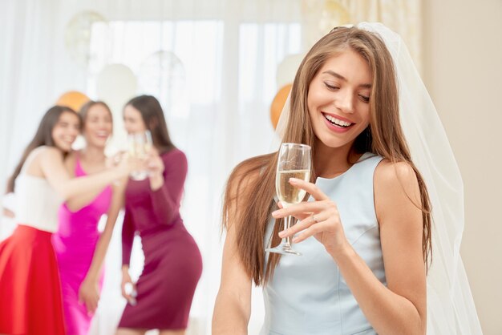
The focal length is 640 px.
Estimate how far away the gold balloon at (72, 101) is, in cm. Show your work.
Endpoints: (55, 104), (90, 99)
Real size ≈ 24.0 cm
Apparent size = √((90 − 55)² + (104 − 99)²) = 35 px
Depth = focal length × real size / apparent size = 640 × 24.0 / 35 = 438.9 cm
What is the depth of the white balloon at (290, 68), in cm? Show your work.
Endpoints: (294, 54), (278, 88)
Real size ≈ 25.7 cm
Apparent size = √((294 − 278)² + (88 − 54)²) = 38 px
Depth = focal length × real size / apparent size = 640 × 25.7 / 38 = 432.8 cm
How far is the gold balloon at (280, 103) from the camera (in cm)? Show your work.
Endpoints: (291, 82), (273, 128)
Real size ≈ 31.5 cm
Apparent size = √((291 − 273)² + (128 − 82)²) = 49 px
Depth = focal length × real size / apparent size = 640 × 31.5 / 49 = 411.4 cm
